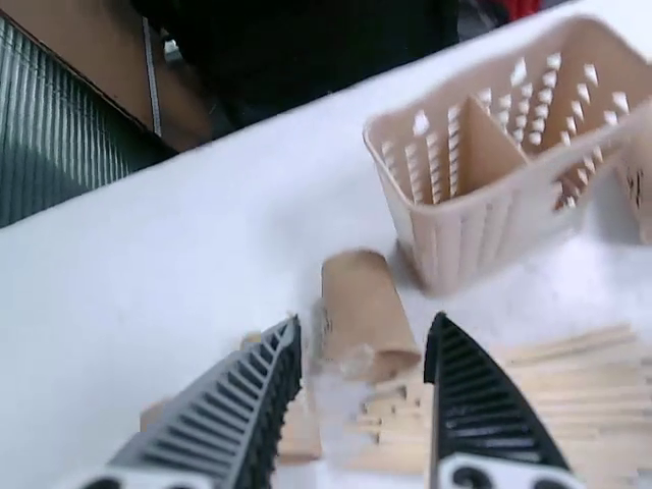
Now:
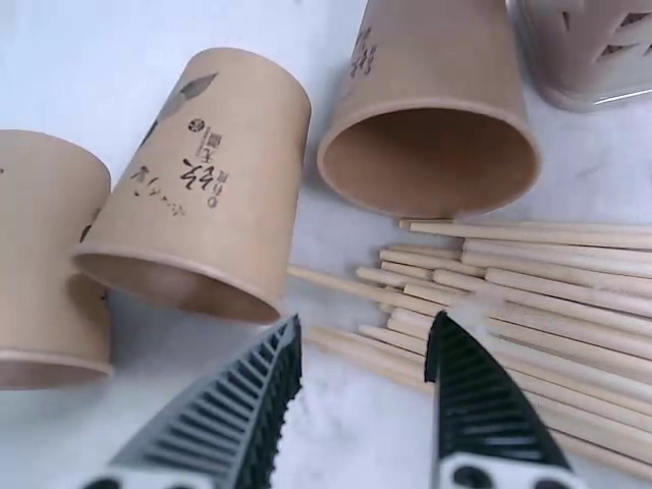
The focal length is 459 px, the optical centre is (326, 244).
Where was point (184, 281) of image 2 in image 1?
hidden
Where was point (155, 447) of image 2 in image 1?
on the gripper
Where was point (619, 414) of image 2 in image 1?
hidden
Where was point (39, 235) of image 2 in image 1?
hidden
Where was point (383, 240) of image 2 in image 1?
[364, 397]
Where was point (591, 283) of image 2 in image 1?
hidden
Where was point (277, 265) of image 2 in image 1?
[315, 433]
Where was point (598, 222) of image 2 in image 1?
hidden
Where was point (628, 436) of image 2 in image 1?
hidden
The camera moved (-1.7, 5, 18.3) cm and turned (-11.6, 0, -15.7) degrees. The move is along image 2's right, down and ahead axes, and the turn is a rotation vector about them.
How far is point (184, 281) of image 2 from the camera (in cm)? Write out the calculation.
In image 1: hidden, so can't triangulate
Depth by eye ≈ 19.6 cm
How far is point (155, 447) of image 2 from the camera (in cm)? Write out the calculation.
In image 1: it moves with the camera, so can't triangulate
Depth by eye ≈ 7.9 cm
